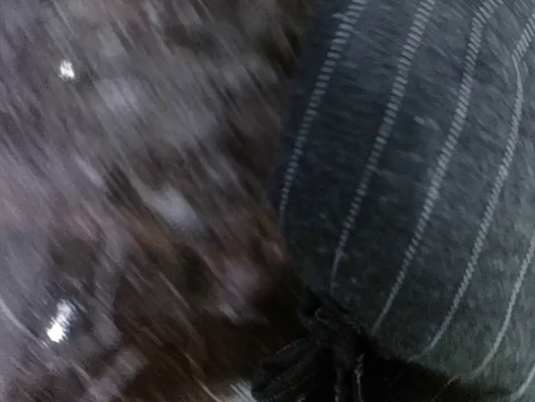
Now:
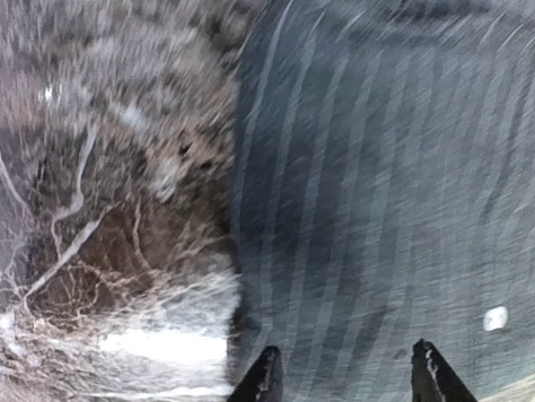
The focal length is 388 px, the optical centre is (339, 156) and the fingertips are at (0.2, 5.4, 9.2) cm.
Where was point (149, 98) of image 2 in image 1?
[197, 176]
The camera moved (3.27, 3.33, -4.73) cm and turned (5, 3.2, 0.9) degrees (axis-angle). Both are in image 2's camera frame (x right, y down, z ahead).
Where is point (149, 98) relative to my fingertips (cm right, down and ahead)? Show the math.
Same point in image 1: (197, 176)
Lens distortion: noticeable, but triangulation still works here
With the camera's turn undone = (197, 176) rotated by (-5, -3.2, -0.9) degrees = (171, 214)
Disparity in y = 214 − 98 = 116 px
Pixels from centre = 214 − 156 = 58 px
Depth = (focal length × move down − pixels from centre × move ahead) ÷ disparity = (388 × 3.33 − 58 × (-4.73)) ÷ 116 = (1292.04 − (-274.34)) ÷ 116 = 1566.38 ÷ 116 = 13.5 cm
Right of the camera ≈ -7.3 cm
Down from the camera ≈ -2.2 cm
Offset = (right, down, depth) − fingertips = (-7.3, -2.2, 13.5) − (0.2, 5.4, 9.2) = (-7.5, -7.6, 4.3) cm
Between the fingers? no
